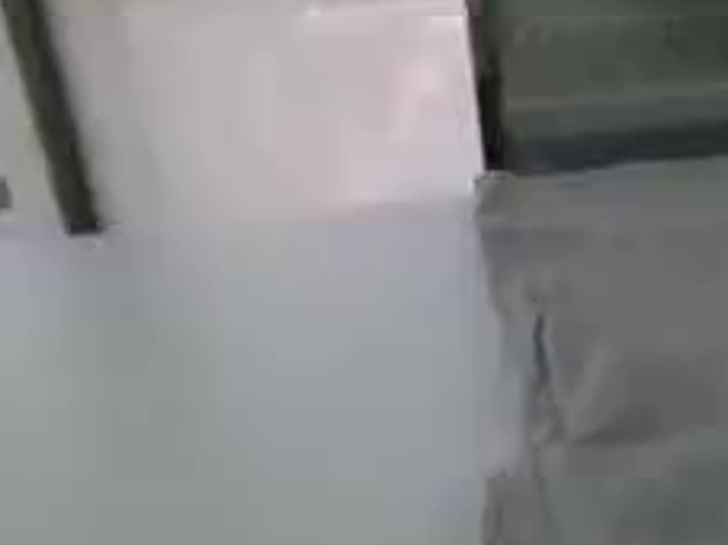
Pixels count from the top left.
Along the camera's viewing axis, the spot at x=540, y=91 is 120 centimeters out.
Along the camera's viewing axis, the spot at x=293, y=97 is 179 centimeters out.
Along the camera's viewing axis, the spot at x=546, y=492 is 31 centimeters out.
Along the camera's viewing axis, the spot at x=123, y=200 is 190 centimeters out.
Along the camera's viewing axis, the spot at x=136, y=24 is 180 centimeters out.
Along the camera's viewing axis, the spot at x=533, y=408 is 37 centimeters out.
